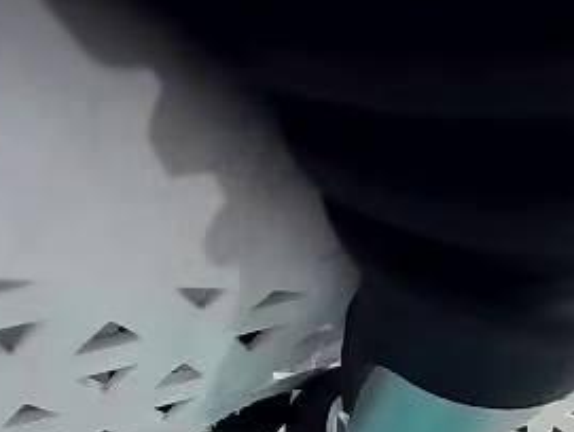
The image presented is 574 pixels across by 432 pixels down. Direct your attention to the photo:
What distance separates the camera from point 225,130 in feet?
0.197

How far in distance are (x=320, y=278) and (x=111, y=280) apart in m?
0.025

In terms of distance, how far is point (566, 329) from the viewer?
67 mm

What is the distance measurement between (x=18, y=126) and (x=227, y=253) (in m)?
0.024

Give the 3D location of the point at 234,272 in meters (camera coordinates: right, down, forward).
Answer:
(-0.006, 0.006, 0.067)

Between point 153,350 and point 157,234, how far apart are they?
0.020 metres

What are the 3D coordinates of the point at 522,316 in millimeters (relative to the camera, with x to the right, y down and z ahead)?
(23, 10, 66)

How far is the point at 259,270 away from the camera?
6.9 centimetres

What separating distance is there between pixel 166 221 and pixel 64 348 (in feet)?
0.067

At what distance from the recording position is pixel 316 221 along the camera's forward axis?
0.226ft

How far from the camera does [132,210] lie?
0.190ft

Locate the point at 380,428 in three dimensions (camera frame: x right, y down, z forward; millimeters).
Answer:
(14, 31, 91)

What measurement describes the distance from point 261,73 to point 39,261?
0.084 feet

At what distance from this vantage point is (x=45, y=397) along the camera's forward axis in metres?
0.076

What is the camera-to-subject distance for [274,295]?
0.075 m

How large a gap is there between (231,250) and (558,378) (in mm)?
39

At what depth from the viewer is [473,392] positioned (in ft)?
0.252

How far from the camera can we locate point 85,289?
0.200 feet
